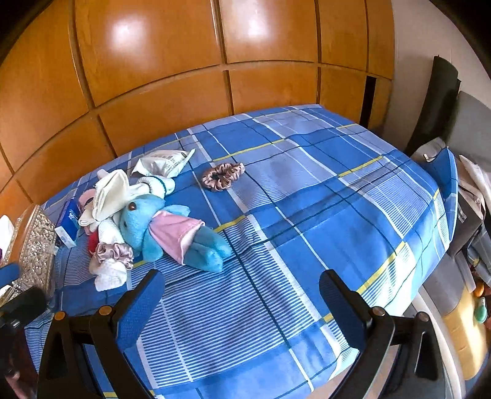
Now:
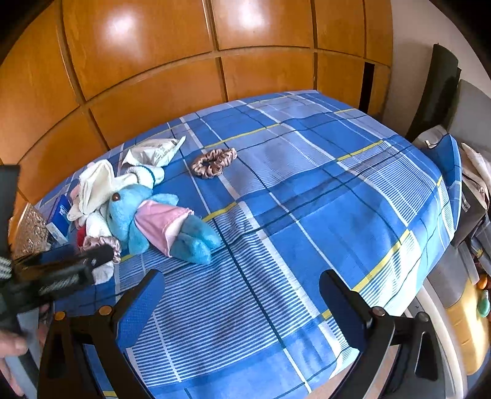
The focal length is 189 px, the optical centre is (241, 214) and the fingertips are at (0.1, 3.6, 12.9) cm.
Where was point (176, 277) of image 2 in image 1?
[189, 283]
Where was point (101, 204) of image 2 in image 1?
[115, 212]
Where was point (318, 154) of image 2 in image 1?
[321, 170]
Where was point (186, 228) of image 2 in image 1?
[199, 239]
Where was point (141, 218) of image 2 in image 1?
[156, 227]
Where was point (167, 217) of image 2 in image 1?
[182, 227]
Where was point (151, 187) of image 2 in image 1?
[162, 197]
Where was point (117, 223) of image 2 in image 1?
[131, 231]
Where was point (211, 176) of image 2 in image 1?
[221, 189]
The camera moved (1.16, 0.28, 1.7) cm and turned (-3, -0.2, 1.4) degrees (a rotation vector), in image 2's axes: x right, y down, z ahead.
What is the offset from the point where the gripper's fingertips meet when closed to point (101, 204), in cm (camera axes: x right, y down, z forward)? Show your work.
In image 1: (115, 212)
Lens distortion: too large to triangulate
Depth by eye ≈ 18.9 cm
Right of the camera ≈ -17.5 cm
Down from the camera ≈ -1.2 cm
From the fingertips = (right, down, depth) − fingertips = (-17.5, -1.2, 18.9) − (0.1, 3.6, 12.9) = (-17.6, -4.8, 6.0) cm
Between the fingers? no
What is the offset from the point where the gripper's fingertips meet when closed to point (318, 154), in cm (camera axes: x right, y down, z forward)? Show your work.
In image 1: (321, 170)
Lens distortion: small
With the camera's turn undone = (321, 170) rotated by (3, 0.2, -1.4) degrees = (322, 157)
Shift in x = 322 − 318 = 4 px, too small to triangulate
Depth by eye ≈ 28.1 cm
Right of the camera ≈ 12.7 cm
Down from the camera ≈ -9.8 cm
From the fingertips = (right, down, depth) − fingertips = (12.7, -9.8, 28.1) − (0.1, 3.6, 12.9) = (12.6, -13.4, 15.2) cm
Between the fingers? no
